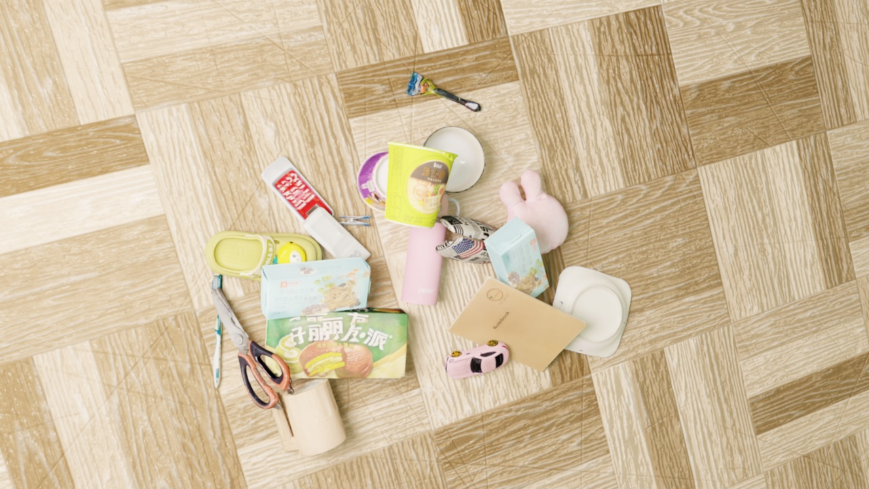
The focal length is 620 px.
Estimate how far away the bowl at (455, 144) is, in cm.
110.6
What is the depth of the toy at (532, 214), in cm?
115.2
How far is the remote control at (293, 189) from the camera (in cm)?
106.6
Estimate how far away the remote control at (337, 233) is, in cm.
107.2
